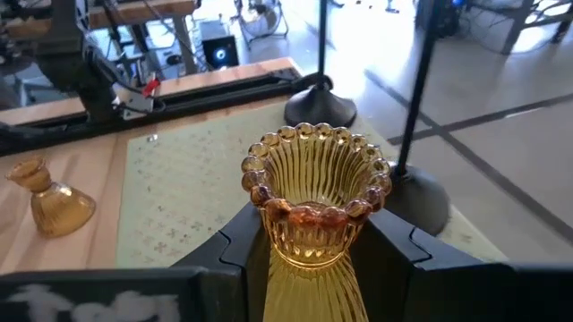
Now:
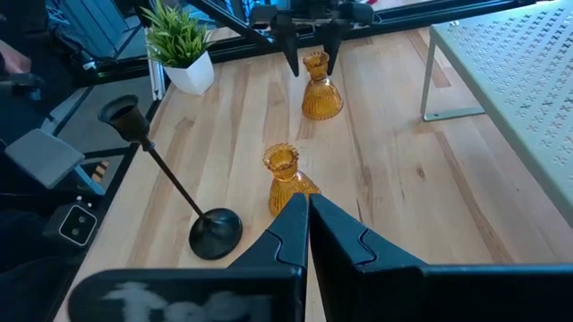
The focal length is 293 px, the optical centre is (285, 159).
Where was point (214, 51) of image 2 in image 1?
out of view
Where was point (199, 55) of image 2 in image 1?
out of view
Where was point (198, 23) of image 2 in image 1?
out of view
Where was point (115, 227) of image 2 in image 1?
out of view
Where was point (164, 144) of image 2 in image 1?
out of view
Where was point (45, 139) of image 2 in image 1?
out of view
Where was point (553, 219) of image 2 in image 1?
out of view
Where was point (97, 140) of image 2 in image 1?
out of view
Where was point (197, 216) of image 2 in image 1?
out of view
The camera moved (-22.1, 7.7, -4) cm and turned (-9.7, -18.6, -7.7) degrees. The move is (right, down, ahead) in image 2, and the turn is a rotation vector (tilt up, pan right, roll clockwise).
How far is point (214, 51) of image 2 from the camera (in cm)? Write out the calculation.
In image 1: out of view, so can't triangulate
Depth ≈ 67.0 cm
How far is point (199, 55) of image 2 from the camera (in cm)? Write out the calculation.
In image 1: out of view, so can't triangulate
Depth ≈ 54.6 cm
